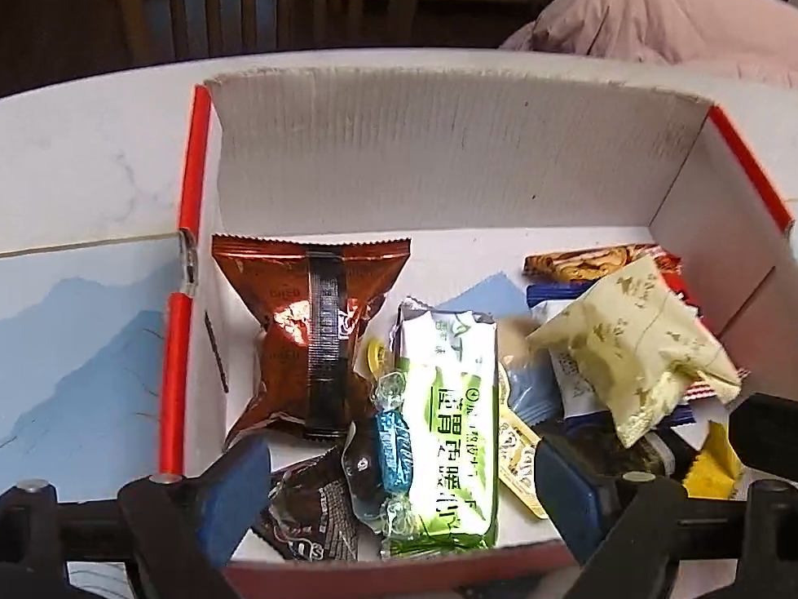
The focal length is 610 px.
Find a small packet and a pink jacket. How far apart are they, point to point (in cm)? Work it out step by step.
Small packet: at (312, 296), depth ≈ 24.7 cm
Pink jacket: at (638, 12), depth ≈ 67.4 cm
Difference across the image ≈ 49.6 cm
Depth difference = 67.4 - 24.7 = 42.7 cm
Straight-line distance = √(difference across the image² + depth difference²) = √(49.6² + 42.7²) = 65.4 cm
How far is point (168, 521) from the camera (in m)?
0.08
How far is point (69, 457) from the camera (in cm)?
25.3
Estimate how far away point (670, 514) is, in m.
0.09
